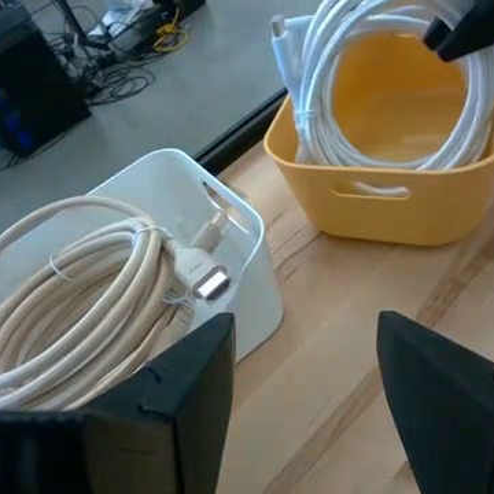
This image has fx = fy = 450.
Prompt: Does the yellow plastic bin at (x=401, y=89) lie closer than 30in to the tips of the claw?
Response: yes

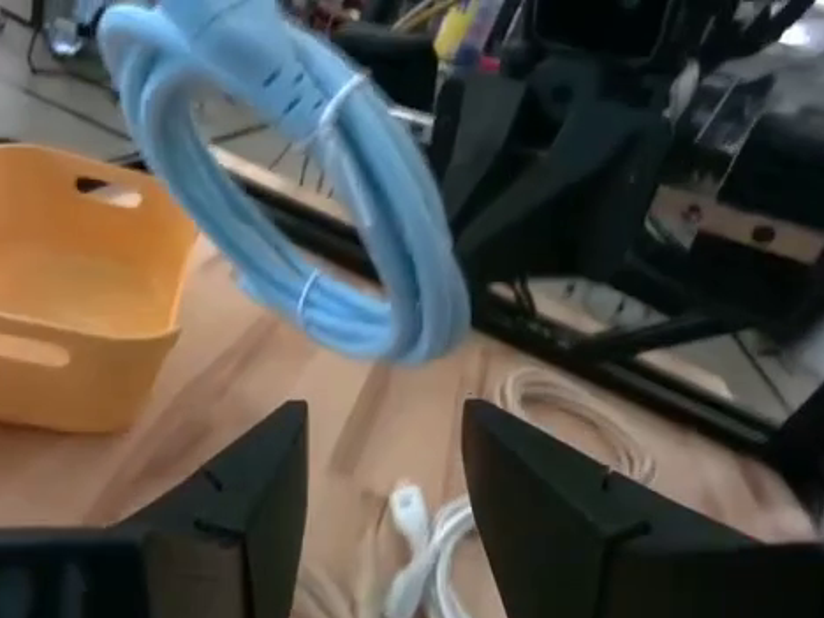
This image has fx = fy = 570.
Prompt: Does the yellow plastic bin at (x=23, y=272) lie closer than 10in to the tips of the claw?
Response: no

